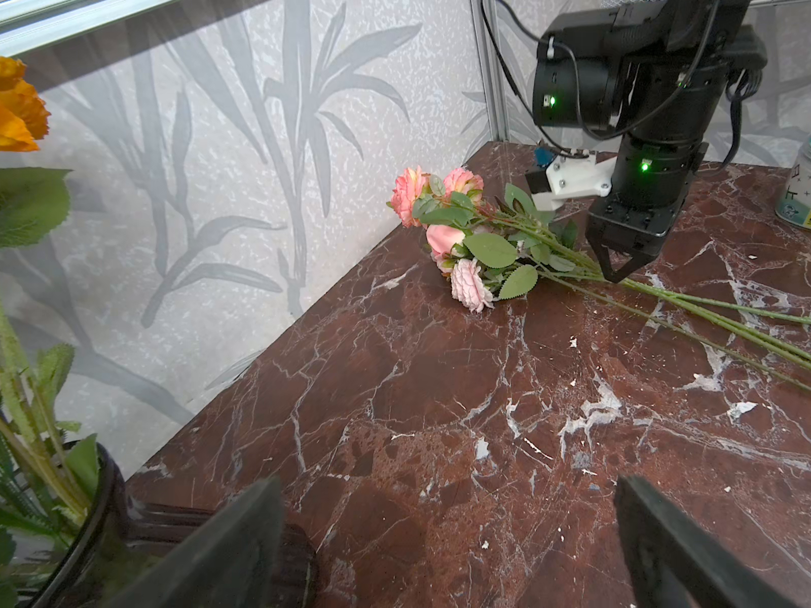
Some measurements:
| nearer jaws the large pink bloom @ [469, 290] vs the vase | vase |
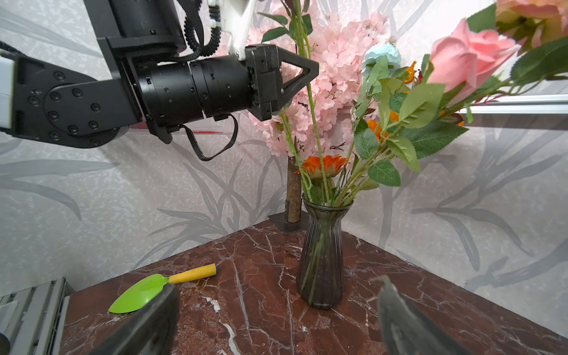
| nearer jaws the large pink bloom @ [468, 54] vs the vase @ [320, 272] | large pink bloom |
